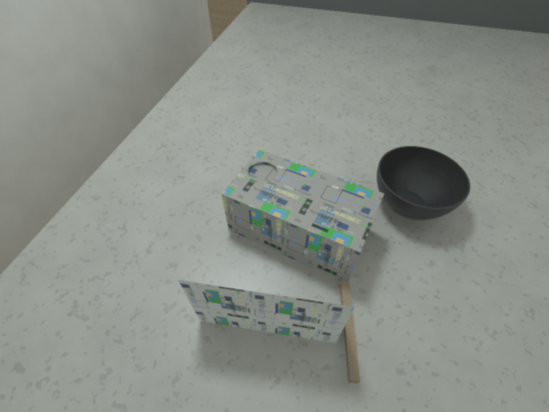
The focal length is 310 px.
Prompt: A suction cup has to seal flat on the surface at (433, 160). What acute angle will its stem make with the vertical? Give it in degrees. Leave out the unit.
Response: 79

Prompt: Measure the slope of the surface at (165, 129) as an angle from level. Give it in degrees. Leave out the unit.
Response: 0

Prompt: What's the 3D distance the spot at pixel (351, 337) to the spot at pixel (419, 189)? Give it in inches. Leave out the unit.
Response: 10.2

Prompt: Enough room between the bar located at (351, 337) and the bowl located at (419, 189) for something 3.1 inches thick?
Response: yes

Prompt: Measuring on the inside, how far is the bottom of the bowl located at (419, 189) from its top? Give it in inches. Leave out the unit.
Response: 2.4

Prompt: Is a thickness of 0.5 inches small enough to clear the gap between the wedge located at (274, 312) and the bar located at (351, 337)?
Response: no

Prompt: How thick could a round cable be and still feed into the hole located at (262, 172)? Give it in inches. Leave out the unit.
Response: 1.5

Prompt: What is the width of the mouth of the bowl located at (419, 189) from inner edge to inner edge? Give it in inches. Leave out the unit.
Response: 4.5

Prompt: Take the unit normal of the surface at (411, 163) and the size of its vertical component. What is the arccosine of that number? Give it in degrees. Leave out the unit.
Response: 66

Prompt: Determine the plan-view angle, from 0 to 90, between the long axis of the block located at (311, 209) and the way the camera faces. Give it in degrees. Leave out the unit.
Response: 63

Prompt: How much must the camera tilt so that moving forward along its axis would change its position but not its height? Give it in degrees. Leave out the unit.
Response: 51

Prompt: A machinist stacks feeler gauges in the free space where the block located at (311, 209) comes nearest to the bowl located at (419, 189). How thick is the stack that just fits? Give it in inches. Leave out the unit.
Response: 0.8

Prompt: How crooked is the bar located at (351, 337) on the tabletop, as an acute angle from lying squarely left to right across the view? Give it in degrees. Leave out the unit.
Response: 87

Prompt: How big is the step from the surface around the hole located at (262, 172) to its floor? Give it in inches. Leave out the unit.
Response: 0.2

